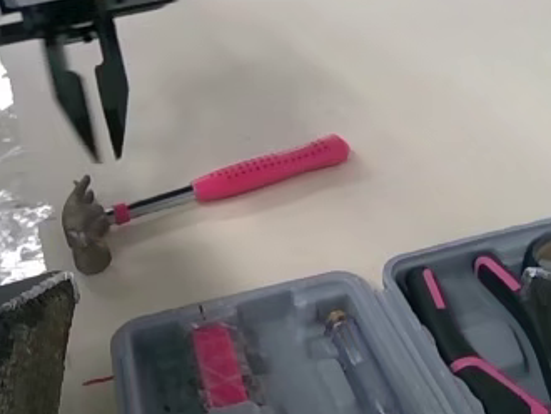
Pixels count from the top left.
Who's closer to the camera, the spot at pixel column 294, row 329 or the spot at pixel column 84, row 266?
Answer: That's the spot at pixel column 294, row 329.
Who's closer to the camera, the spot at pixel column 212, row 361 or the spot at pixel column 90, row 37?
Answer: That's the spot at pixel column 212, row 361.
Who's closer to the camera, the spot at pixel column 505, row 269 or the spot at pixel column 4, row 186?
Answer: That's the spot at pixel column 505, row 269.
Work out how far the spot at pixel column 70, row 80 is from the camera's viewpoint. A rough figure will do.
Answer: Looks like 15 inches.
